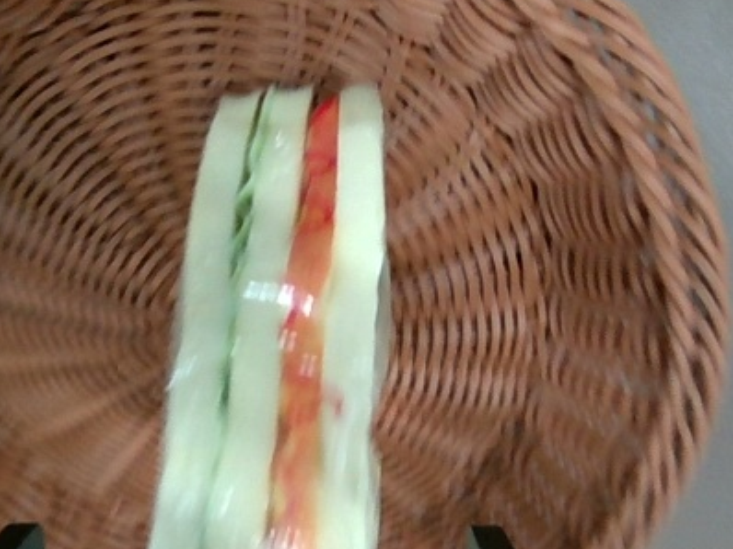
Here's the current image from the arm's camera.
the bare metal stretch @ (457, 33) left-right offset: Not in the image.
